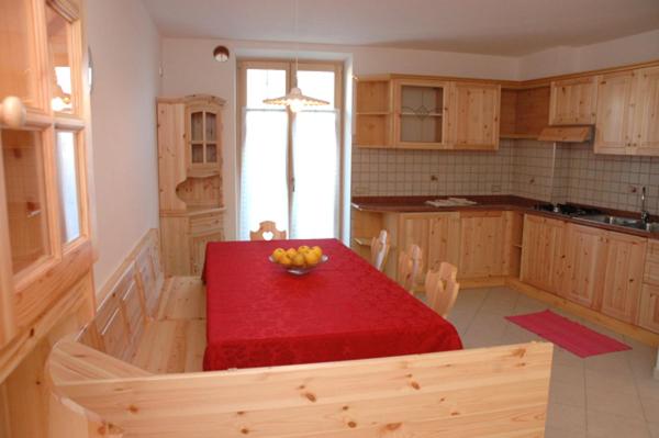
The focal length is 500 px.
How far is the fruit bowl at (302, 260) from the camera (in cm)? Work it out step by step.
Edge pixels: (272, 262), (328, 256)
Actual size: about 31.4 cm
Apparent size = sqrt((328 - 272)^2 + (262 - 256)^2) = 56 px
Depth = focal length * actual size / apparent size = 500 * 31.4 / 56 = 280.4 cm
